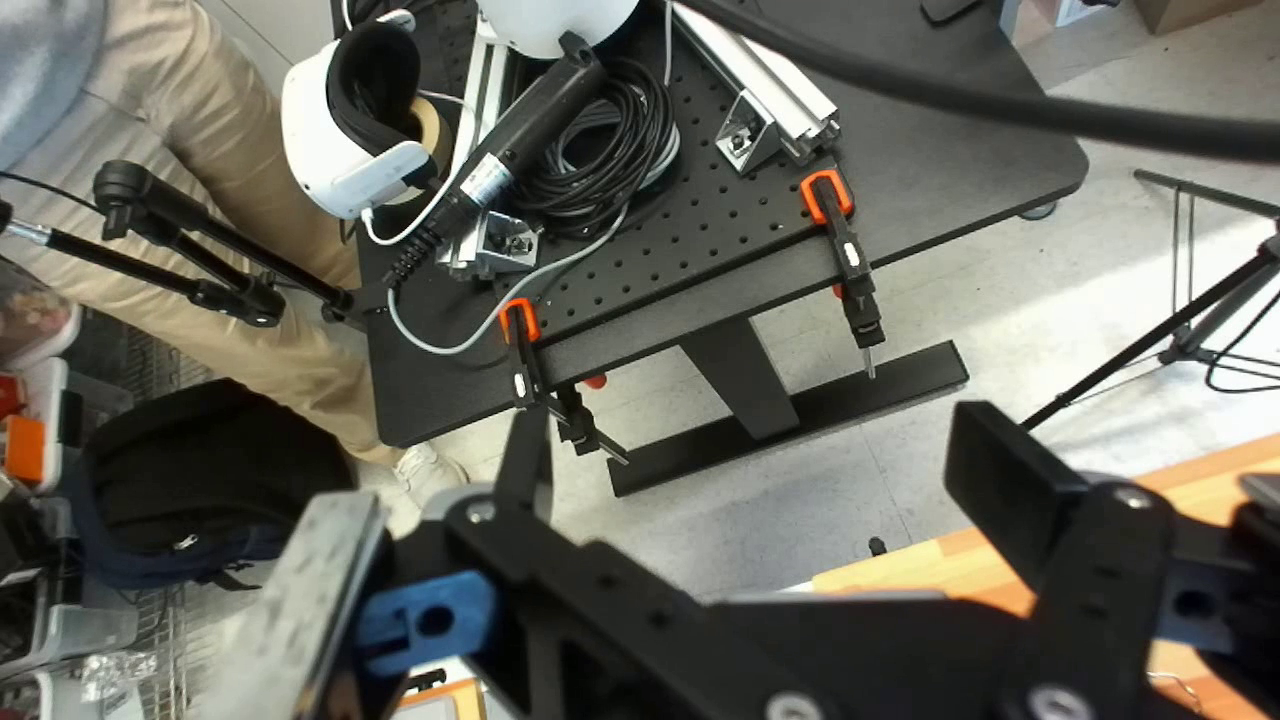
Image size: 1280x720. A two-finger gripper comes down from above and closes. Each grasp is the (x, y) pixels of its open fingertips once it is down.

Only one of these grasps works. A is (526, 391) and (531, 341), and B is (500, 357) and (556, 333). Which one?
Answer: B

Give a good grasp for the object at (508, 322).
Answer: [[485, 345], [571, 363]]

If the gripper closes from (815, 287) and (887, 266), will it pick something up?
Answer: No

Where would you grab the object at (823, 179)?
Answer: [[784, 229], [875, 180]]

